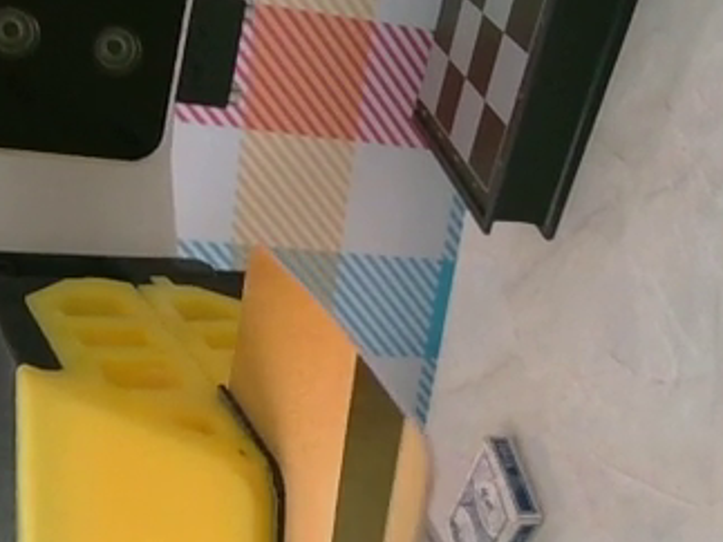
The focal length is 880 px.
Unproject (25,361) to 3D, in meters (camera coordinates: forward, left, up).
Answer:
(0.114, 0.044, -0.012)

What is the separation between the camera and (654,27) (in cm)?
43.9

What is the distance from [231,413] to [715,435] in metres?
0.30

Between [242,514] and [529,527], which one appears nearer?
[242,514]

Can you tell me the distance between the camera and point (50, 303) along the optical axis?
13.5 cm

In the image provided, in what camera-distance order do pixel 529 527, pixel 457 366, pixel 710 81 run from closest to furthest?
1. pixel 710 81
2. pixel 529 527
3. pixel 457 366

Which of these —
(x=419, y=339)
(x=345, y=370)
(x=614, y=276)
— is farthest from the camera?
(x=419, y=339)

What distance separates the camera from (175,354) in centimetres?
12.8

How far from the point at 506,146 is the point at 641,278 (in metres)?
0.11

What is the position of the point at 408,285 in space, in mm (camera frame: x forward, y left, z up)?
(729, -39, -13)

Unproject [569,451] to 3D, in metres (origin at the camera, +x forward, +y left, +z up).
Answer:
(0.477, -0.114, -0.099)

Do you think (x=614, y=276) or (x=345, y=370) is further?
(x=614, y=276)

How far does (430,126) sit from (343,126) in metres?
0.09

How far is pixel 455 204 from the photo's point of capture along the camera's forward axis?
71.4cm

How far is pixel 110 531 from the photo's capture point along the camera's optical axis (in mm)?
108

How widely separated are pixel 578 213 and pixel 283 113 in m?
0.26

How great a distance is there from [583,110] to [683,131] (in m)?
0.08

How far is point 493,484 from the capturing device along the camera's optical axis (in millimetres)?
527

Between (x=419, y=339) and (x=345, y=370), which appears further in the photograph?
(x=419, y=339)

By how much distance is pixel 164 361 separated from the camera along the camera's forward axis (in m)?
0.12

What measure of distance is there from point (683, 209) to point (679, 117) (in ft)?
0.14

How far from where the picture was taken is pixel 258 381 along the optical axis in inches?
4.35

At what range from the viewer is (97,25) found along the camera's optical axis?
0.16 metres
